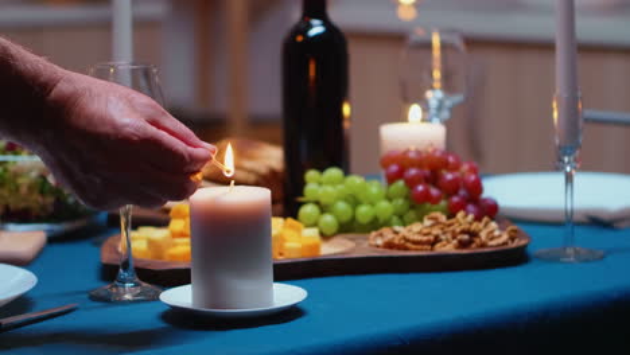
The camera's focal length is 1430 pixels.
the wooden serving board seen at (335, 261) z-depth - 135 cm
the wine glass seen at (127, 272) distance to camera - 129 cm
depth at the white pillar candle seen at (232, 248) - 117 cm
viewer distance to the white plate seen at (279, 301) - 120 cm
